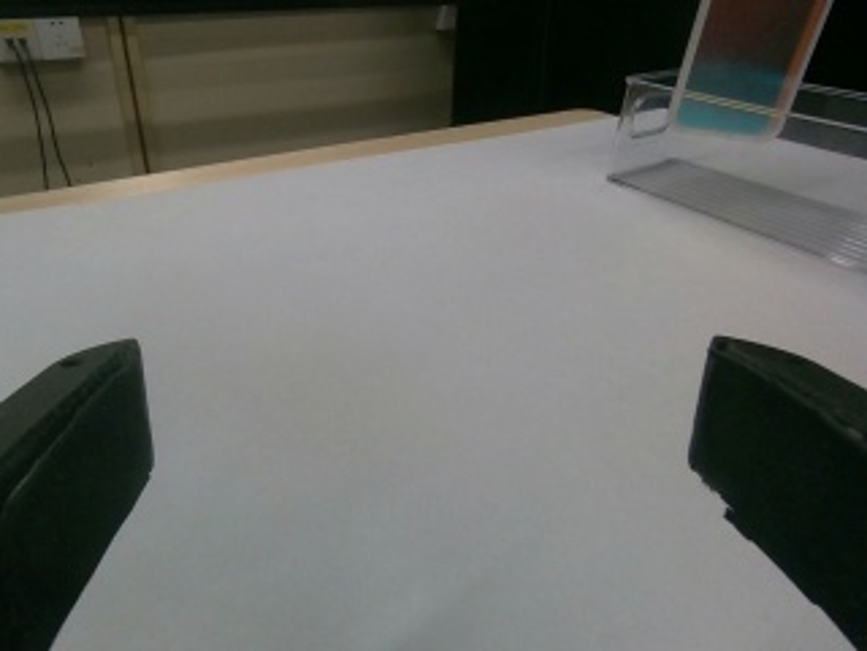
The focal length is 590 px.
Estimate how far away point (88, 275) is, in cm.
30.6
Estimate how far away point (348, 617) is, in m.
0.16
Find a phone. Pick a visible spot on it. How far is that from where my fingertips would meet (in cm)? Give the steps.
Where the fingertips would meet: at (411, 364), depth ≈ 11.4 cm
Phone: at (754, 33), depth ≈ 38.0 cm
Forward = object depth − fingertip depth = 38.0 − 11.4 = 26.6 cm
Right of the fingertips ≈ 24.7 cm
Down from the fingertips ≈ -19.8 cm
Distance = √(forward² + right² + down²) = √(26.6² + 24.7² + (-19.8)²) = 41.3 cm
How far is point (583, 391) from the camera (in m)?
0.24
